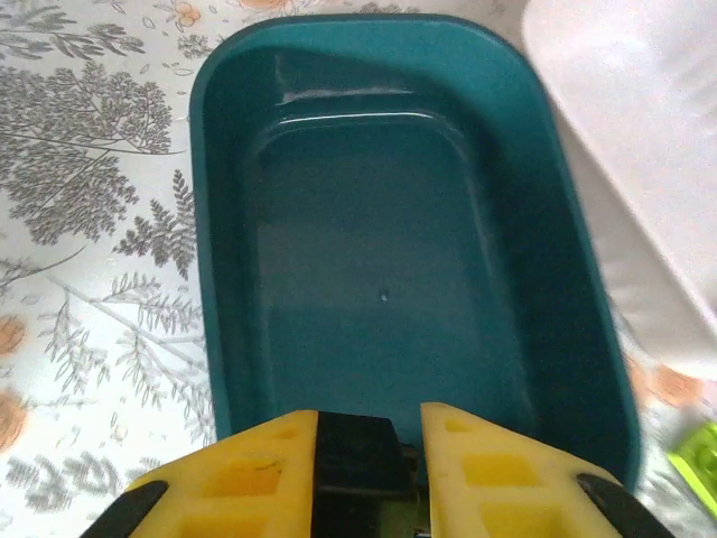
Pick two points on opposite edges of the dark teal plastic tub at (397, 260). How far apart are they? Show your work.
True size ≈ 16.3 cm
Edge pixels: (201, 269), (589, 244)
Apparent size = √((589 - 201)² + (269 - 244)²) = 389 px
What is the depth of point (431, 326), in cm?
23.6
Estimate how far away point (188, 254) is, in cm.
22.9
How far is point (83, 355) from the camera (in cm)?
21.0
